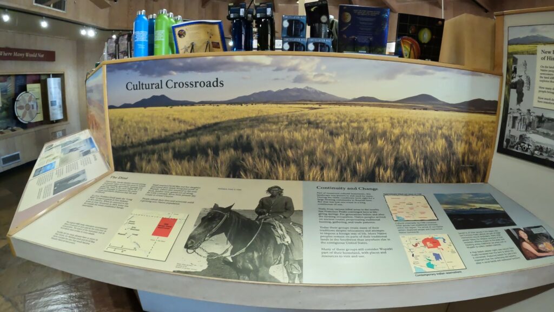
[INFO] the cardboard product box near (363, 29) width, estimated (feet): 0.8
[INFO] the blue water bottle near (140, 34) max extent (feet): 0.8
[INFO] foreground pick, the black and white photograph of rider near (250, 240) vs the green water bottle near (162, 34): black and white photograph of rider
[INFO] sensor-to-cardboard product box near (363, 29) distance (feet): 6.3
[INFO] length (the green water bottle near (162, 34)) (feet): 0.8
